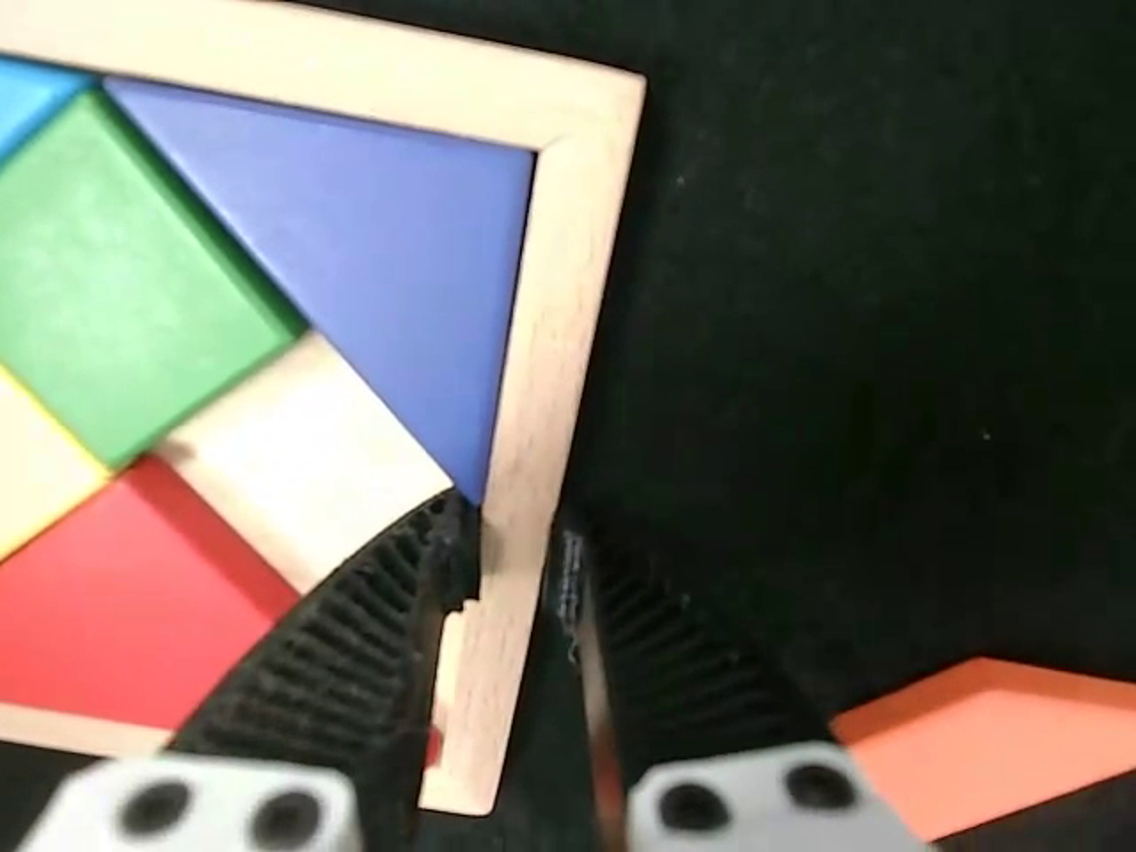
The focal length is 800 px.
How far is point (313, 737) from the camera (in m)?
0.083
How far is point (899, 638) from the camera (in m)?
0.125
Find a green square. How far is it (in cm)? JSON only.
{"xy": [114, 302], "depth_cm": 10.4}
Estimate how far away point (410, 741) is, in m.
0.087
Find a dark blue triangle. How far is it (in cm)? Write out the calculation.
Pixel: (373, 238)
Endpoints: (288, 295), (464, 138)
Apparent size = √((464 - 288)² + (295 - 138)²) = 236 px
Actual size ≈ 3.1 cm
Distance = focal length × actual size / apparent size = 800 × 3.1 / 236 = 10.5 cm
